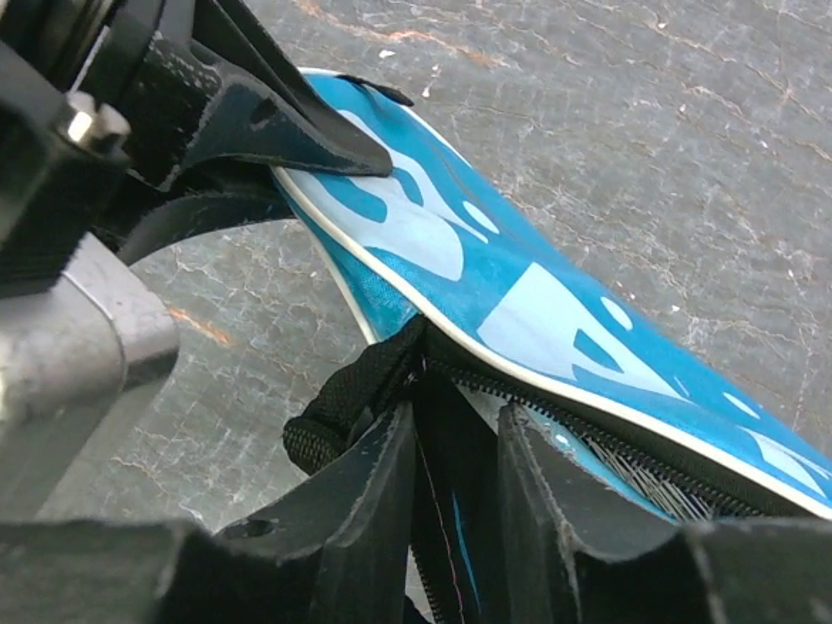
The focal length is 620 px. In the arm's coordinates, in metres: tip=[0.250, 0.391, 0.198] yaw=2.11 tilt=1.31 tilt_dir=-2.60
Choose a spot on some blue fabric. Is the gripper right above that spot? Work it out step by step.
Blue fabric: at (428, 219)
Going straight down, the gripper lands at: (455, 412)
Offset right in the picture ~ -0.009 m
Offset up in the picture ~ 0.068 m
Picture right, in the arm's axes = (cos(yaw), sin(yaw)) = (cos(2.11), sin(2.11)) = (-0.513, 0.858)
Picture up, in the arm's axes = (-sin(yaw), cos(yaw)) = (-0.858, -0.513)
Move = offset right * picture right + offset up * picture up = -0.009 * (-0.513, 0.858) + 0.068 * (-0.858, -0.513) = (-0.054, -0.043) m
Goal = tip + move = (0.250, 0.391) + (-0.054, -0.043) = (0.196, 0.348) m
Length of the move = sqrt((-0.054)**2 + (-0.043)**2) = 0.069 m
Lined up (within 0.02 m)? 0.069 >= 0.02, so no
